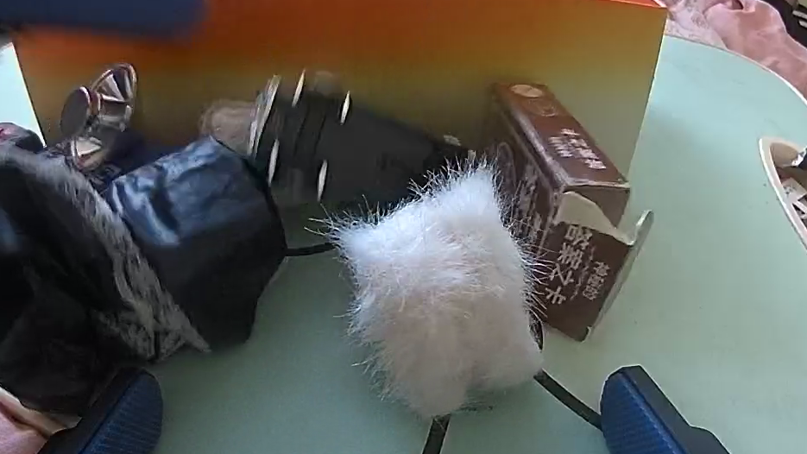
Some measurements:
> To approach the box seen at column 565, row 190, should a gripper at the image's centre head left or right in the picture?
right
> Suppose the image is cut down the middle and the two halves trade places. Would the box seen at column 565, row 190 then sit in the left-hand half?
yes
